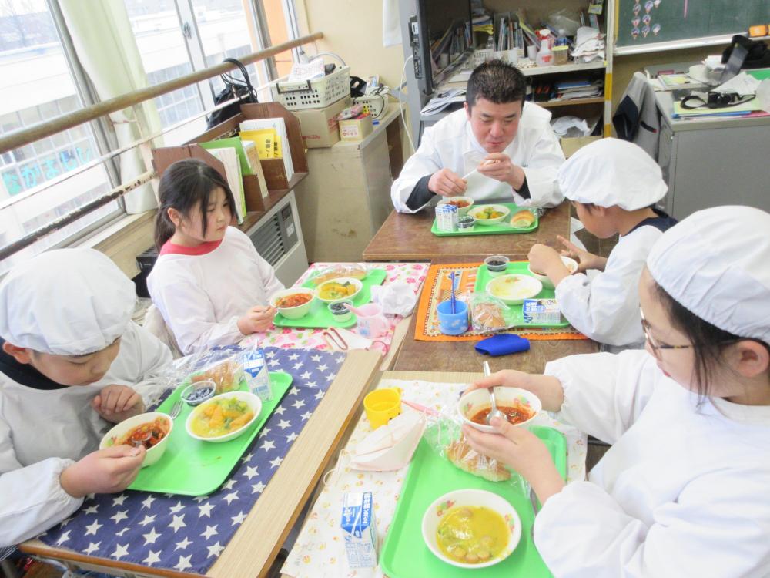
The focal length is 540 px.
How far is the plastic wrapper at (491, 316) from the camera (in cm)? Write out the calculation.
Edge pixels: (471, 325), (513, 326)
Physical size ≈ 11.9 cm
Apparent size = √((513 − 471)² + (326 − 325)²) = 42 px
Depth = focal length × physical size ÷ apparent size = 540 × 11.9 ÷ 42 = 153.0 cm
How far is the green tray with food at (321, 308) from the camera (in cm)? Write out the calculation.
Edge pixels: (274, 324), (385, 271)
Physical size ≈ 41.2 cm
Apparent size = √((385 − 274)² + (324 − 271)²) = 123 px
Depth = focal length × physical size ÷ apparent size = 540 × 41.2 ÷ 123 = 180.9 cm
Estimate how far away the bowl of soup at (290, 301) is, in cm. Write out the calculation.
Edge pixels: (271, 301), (313, 301)
Physical size ≈ 14.2 cm
Apparent size = 313 − 271 = 42 px
Depth = focal length × physical size ÷ apparent size = 540 × 14.2 ÷ 42 = 182.6 cm
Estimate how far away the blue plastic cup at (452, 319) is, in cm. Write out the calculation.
Edge pixels: (455, 299), (455, 336)
Physical size ≈ 10.4 cm
Apparent size = 336 − 299 = 37 px
Depth = focal length × physical size ÷ apparent size = 540 × 10.4 ÷ 37 = 151.8 cm
